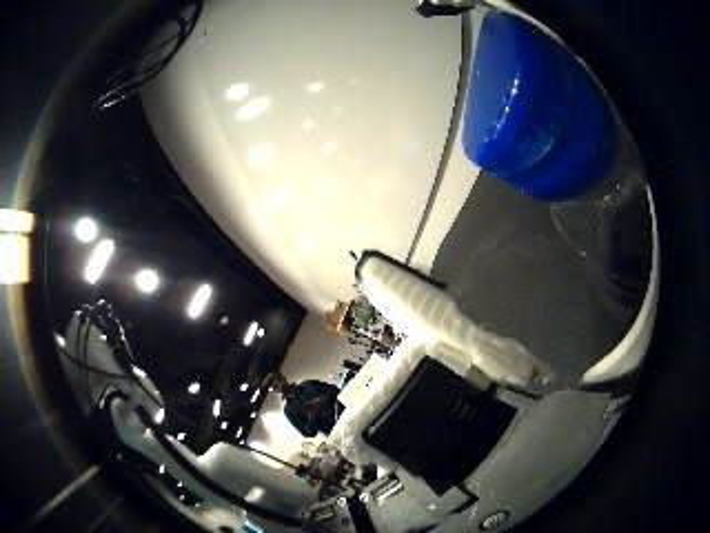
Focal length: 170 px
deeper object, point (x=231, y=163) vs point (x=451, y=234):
point (x=231, y=163)
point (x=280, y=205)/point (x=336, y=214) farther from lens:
point (x=280, y=205)
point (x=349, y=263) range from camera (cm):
166
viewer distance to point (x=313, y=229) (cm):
143
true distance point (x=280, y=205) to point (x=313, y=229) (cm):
35
